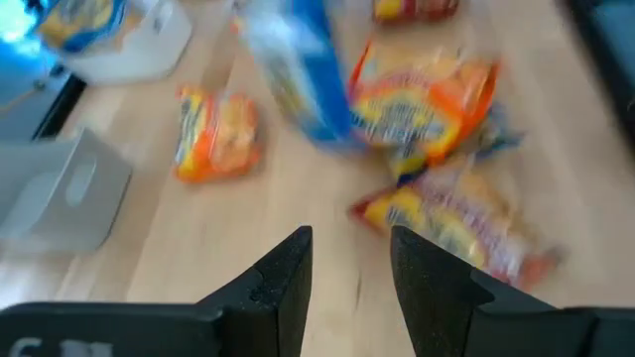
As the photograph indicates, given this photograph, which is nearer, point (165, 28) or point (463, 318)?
point (463, 318)

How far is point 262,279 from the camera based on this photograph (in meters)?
0.068

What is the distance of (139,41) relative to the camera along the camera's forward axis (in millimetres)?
445

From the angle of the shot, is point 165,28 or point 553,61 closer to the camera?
point 553,61

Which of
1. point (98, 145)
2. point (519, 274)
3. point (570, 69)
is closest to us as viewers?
point (519, 274)

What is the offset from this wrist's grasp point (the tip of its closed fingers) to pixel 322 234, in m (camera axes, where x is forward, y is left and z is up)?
(0.196, 0.008, -0.031)

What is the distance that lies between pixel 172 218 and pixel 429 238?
27.7 centimetres

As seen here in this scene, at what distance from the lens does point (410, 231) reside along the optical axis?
0.101 meters

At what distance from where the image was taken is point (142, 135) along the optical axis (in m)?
0.447

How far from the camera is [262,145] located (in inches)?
15.01

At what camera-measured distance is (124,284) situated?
13.08 inches

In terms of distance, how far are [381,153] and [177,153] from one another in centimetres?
22.7

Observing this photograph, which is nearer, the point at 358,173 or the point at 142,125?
the point at 358,173

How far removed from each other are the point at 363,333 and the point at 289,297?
214 mm

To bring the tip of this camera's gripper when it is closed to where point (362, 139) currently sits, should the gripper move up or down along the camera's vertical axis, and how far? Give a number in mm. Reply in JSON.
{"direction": "up", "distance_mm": 59}

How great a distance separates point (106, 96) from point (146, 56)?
116 millimetres

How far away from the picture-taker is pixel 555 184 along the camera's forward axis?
27.4 centimetres

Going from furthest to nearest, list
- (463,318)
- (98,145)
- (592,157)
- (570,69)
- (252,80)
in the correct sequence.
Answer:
(252,80) > (98,145) > (570,69) > (592,157) > (463,318)

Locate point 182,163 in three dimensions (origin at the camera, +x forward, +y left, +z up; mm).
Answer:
(354, 153, 20)

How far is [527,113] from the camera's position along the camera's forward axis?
315 millimetres

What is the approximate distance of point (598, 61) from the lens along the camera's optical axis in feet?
1.060

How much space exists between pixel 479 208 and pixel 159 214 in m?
0.331

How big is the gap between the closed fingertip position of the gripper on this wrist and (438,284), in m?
0.042

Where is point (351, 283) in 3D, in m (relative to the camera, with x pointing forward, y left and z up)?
(0.276, -0.027, -0.087)

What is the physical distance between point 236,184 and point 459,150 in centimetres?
23.3

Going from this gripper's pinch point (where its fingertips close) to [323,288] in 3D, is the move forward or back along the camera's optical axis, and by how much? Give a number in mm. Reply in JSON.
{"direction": "forward", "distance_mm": 170}

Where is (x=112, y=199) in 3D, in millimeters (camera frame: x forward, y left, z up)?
(380, 248, -22)
